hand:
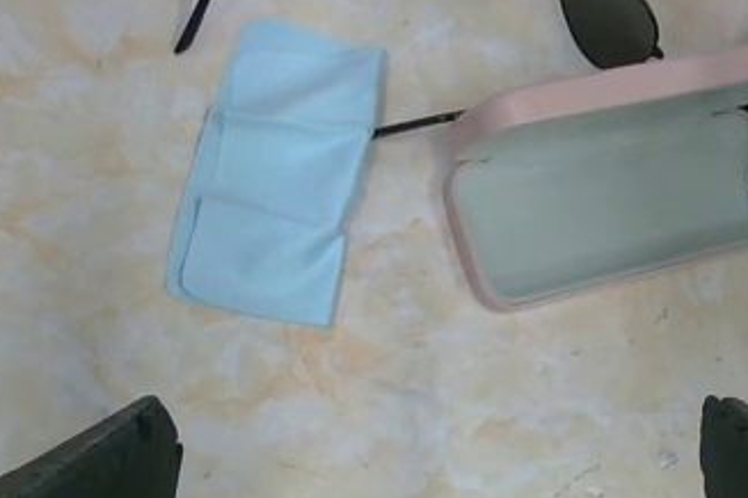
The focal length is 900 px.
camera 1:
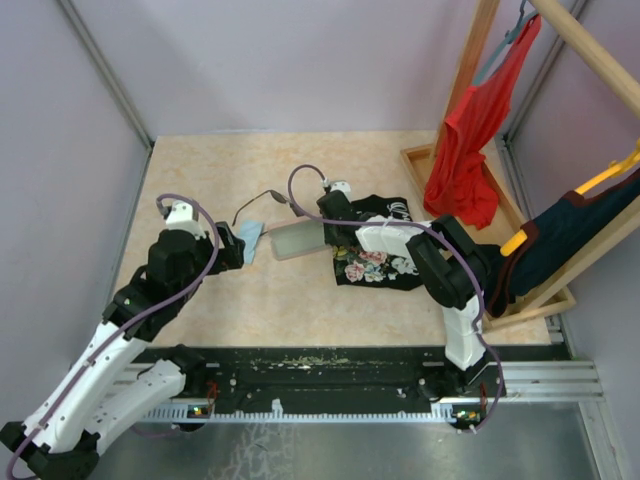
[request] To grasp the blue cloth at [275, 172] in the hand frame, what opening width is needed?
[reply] about 7 cm
